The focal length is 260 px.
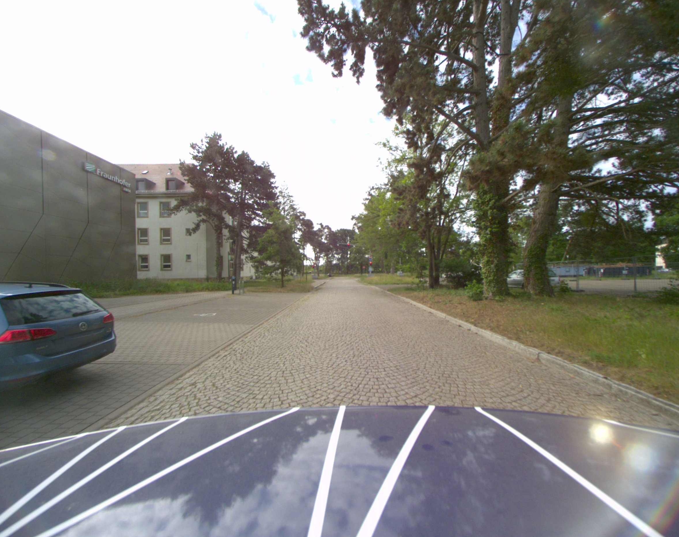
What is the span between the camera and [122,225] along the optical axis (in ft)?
70.8

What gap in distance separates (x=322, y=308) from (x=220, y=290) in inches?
566

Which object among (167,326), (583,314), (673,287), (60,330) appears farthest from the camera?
(673,287)

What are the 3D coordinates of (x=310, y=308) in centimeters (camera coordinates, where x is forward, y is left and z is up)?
(1250, 136, -191)

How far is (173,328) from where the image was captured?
8384mm

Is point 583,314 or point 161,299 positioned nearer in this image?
point 583,314

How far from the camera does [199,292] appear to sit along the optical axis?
2128 centimetres

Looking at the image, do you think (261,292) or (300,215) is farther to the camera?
(300,215)

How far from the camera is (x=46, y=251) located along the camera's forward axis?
631 inches

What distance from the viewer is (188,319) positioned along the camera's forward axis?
1005 cm

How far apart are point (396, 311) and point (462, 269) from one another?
8.48 m

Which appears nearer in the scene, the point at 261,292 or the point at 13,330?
the point at 13,330

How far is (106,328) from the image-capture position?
14.2 ft

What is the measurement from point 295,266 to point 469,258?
14.8m

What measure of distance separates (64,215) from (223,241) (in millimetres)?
22650

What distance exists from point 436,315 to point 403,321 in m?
1.64

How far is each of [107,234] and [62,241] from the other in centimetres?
342

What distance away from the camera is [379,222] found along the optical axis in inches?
771

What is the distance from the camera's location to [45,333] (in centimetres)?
349

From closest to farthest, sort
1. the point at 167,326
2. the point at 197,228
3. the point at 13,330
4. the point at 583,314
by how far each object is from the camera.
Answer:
the point at 13,330
the point at 583,314
the point at 167,326
the point at 197,228

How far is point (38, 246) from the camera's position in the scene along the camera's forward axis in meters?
15.6

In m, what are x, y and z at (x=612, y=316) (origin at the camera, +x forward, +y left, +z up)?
(6.59, -6.99, -1.24)

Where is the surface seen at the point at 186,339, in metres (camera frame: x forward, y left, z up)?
(7.05, 4.07, -1.89)
